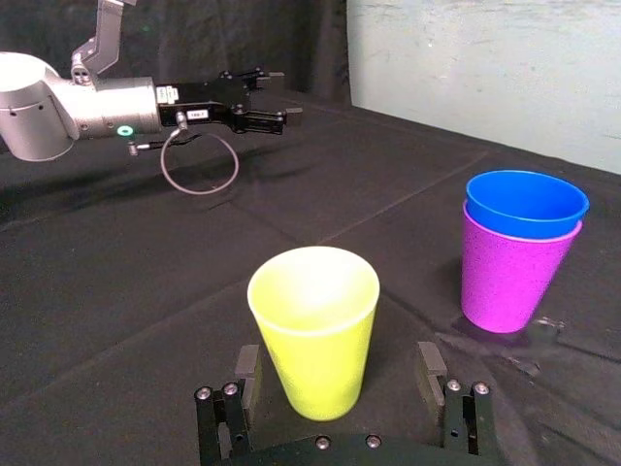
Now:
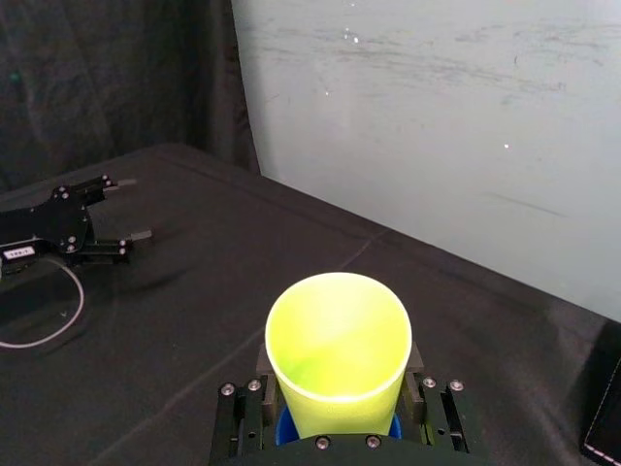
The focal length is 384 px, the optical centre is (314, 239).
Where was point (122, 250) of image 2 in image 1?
[280, 118]
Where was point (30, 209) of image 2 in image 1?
[204, 83]
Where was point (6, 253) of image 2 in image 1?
[188, 113]
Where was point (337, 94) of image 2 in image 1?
[441, 44]
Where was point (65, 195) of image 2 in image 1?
[229, 77]
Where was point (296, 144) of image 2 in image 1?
[391, 100]
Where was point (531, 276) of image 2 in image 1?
out of view
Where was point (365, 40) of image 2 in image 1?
out of view
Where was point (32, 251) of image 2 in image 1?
[206, 115]
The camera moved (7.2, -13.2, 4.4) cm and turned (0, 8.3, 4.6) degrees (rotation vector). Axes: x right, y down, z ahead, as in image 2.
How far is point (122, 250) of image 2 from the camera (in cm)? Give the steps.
In image 1: (280, 118)
Lens distortion: small
Without the rotation = (280, 118) rotated by (0, -8.3, -4.6) degrees = (213, 120)
Shift in y = 120 - 250 = -130 px
Pixels from centre = 120 - 239 = -119 px
Depth = (focal length * move down - pixels from centre * move ahead) / shift = (384 * (-13.2) - (-119) * 4.4) / (-130) = (-5068.8 - (-523.6)) / (-130) = -4545.2 / (-130) = 35.0 cm
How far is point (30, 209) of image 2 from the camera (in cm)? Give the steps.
In image 1: (204, 83)
Lens distortion: small
Without the rotation = (204, 83) rotated by (0, -8.3, -4.6) degrees = (128, 86)
Shift in y = 86 - 209 = -123 px
Pixels from centre = 86 - 239 = -153 px
Depth = (focal length * move down - pixels from centre * move ahead) / shift = (384 * (-13.2) - (-153) * 4.4) / (-123) = (-5068.8 - (-673.2)) / (-123) = -4395.6 / (-123) = 35.7 cm
